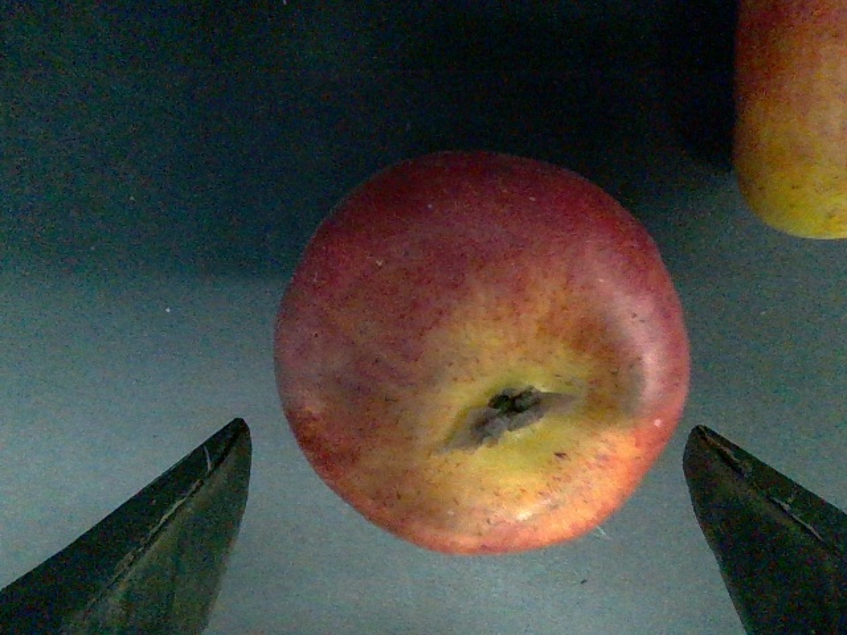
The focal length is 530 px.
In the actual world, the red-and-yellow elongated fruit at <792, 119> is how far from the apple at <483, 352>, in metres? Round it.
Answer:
The distance is about 0.08 m.
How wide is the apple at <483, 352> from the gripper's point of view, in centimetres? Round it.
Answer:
I'd estimate 7 cm.
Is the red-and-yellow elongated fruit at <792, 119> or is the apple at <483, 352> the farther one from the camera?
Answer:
It's the red-and-yellow elongated fruit.
